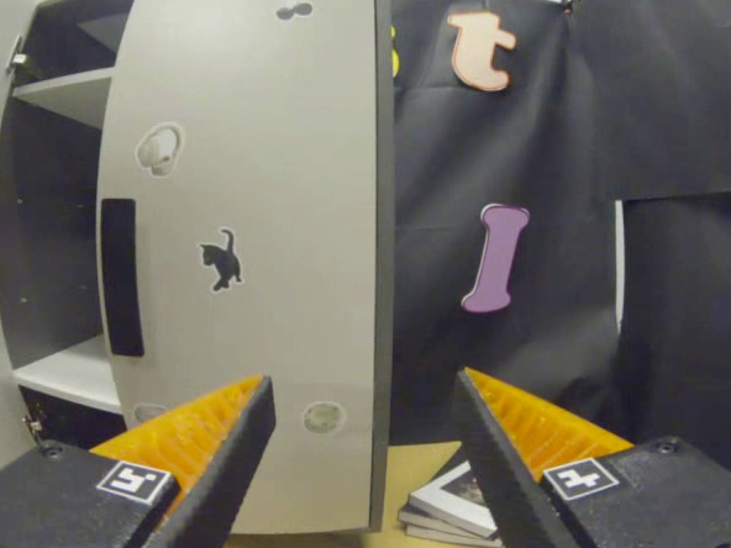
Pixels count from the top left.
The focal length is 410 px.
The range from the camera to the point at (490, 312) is 1.006 m.
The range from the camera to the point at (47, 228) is 0.458 m.
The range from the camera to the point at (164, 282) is 0.335 m.
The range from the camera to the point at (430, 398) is 1.021 m.
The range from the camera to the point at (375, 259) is 0.361 m.
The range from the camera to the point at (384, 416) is 0.391 m.
